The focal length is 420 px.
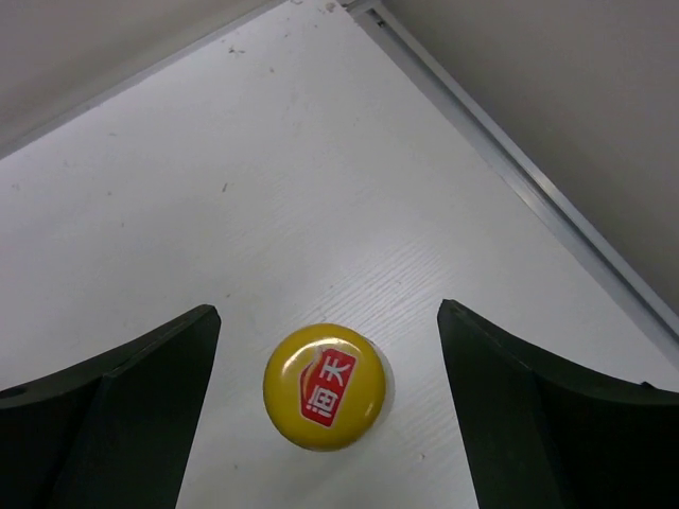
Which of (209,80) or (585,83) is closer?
(585,83)

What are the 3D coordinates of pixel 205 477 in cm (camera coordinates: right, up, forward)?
(-9.1, -14.7, 27.7)

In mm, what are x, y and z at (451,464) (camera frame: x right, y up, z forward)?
(73, -138, 275)

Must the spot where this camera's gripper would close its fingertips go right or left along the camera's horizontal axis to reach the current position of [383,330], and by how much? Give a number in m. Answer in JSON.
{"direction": "right", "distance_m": 0.036}

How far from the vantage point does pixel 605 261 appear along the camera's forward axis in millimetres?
326

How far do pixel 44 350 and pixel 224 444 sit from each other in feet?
0.508

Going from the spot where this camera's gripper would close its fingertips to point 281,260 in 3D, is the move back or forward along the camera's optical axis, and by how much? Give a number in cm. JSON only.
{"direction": "forward", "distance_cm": 17.4}

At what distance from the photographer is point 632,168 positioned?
300mm

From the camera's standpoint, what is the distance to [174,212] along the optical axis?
13.33 inches

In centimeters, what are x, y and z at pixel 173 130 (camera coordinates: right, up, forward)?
(-14.7, 11.1, 36.3)

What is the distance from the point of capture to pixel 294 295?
12.37 inches

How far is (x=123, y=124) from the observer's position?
0.367m

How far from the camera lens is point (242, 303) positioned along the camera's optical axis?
0.313m

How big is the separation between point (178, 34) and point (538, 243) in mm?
375

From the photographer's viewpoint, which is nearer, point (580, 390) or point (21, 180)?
point (580, 390)

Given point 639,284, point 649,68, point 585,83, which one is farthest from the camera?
point 639,284

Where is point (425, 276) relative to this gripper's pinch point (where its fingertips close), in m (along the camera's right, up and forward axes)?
(0.069, 0.006, 0.167)

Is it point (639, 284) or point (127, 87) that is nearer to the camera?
point (639, 284)

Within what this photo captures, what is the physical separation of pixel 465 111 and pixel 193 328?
324mm

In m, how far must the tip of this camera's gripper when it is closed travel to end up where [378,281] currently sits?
0.170

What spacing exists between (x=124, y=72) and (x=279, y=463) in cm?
36.9

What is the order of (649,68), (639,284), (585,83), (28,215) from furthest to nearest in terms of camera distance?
(28,215) → (639,284) → (585,83) → (649,68)

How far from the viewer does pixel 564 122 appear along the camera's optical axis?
32.8 cm

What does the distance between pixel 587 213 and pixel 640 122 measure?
9.2 centimetres

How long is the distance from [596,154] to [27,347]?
0.456 metres

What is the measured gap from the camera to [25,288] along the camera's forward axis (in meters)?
0.322

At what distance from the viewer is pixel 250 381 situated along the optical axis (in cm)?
29.6
